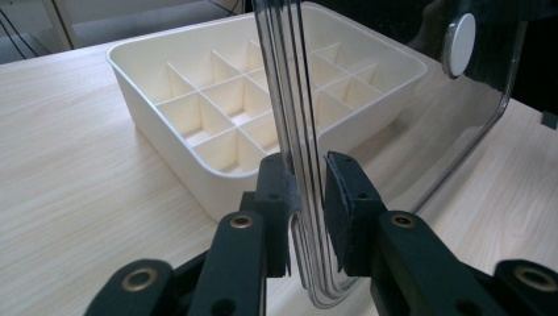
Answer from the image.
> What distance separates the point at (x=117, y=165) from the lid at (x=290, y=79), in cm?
Estimated: 24.5 cm.
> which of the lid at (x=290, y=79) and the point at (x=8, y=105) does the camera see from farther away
The more distant is the point at (x=8, y=105).
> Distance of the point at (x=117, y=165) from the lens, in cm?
Depth: 26.6 cm.
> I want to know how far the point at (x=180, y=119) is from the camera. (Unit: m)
Close to 0.284 m.
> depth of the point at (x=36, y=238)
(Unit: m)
Depth: 0.212 m.
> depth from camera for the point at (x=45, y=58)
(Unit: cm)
I'd say 36.0 cm.
